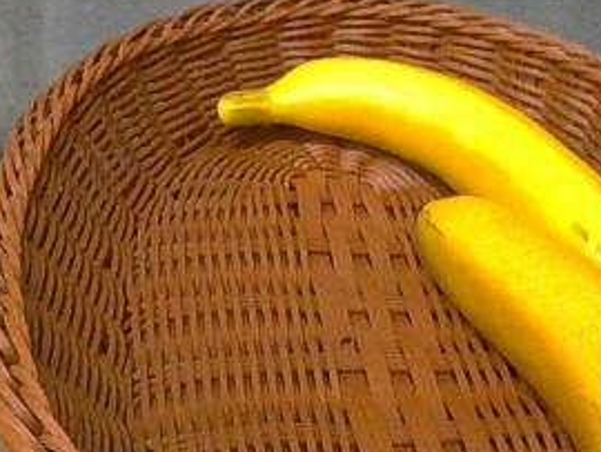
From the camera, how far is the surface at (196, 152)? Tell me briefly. That's 398 mm.
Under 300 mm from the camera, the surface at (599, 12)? no
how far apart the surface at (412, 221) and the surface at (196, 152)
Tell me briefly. Around 99 mm, point to point.
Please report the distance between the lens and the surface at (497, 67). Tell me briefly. Around 413 mm.
